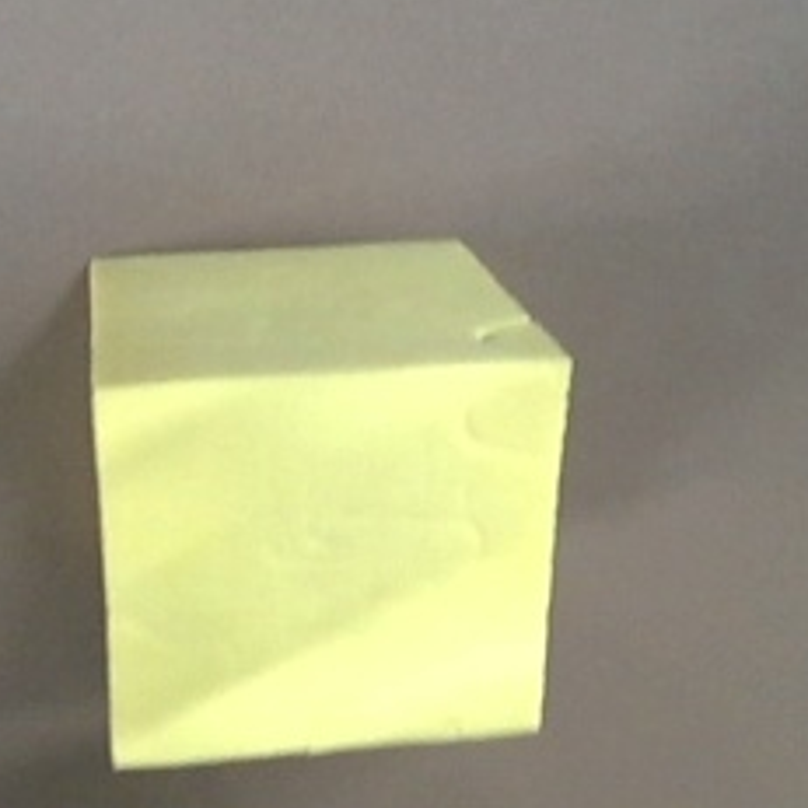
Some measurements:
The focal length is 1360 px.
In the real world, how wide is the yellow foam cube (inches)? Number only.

2.4

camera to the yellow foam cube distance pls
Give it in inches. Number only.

6.9

